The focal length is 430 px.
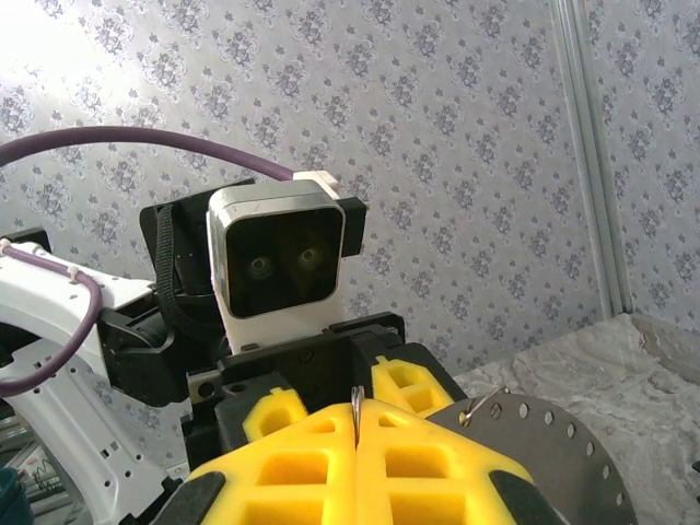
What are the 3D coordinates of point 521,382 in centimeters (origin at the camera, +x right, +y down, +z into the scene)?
(26.8, 18.9, 67.2)

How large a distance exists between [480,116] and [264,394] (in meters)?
0.701

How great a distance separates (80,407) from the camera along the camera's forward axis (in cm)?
40.8

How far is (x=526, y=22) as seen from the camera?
0.707 m

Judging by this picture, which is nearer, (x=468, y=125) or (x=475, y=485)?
(x=475, y=485)

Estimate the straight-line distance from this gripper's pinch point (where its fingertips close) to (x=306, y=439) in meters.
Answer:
0.022

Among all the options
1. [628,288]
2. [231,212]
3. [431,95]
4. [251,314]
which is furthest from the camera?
[628,288]

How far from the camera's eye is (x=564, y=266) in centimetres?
80.2

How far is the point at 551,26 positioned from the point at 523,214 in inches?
12.54

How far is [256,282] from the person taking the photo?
151 mm

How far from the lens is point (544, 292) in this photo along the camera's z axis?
806 millimetres

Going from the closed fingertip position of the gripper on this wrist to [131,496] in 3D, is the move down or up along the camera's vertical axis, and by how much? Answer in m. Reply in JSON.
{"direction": "down", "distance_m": 0.186}

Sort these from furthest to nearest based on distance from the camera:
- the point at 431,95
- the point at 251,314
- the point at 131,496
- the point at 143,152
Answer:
the point at 431,95 → the point at 143,152 → the point at 131,496 → the point at 251,314

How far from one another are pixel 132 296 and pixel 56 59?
20.63 inches

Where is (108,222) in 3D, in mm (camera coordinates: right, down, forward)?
(-382, -64, 668)

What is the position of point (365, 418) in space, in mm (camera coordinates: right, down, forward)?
(3, 30, 82)

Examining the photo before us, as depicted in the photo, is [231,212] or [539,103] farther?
[539,103]

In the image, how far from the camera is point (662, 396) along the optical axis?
0.551m

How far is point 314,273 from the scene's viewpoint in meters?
0.160

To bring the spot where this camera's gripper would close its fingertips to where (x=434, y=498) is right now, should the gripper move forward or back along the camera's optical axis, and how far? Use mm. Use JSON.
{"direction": "back", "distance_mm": 35}

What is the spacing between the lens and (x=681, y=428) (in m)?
0.496

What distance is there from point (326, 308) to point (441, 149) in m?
0.614

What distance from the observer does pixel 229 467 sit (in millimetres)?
66

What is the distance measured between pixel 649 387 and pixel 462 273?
12.69 inches

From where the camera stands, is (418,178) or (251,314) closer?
(251,314)

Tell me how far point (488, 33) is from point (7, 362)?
78.5 centimetres

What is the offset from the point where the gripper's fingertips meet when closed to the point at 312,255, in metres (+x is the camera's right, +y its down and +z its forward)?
(-0.015, -0.038, 0.062)
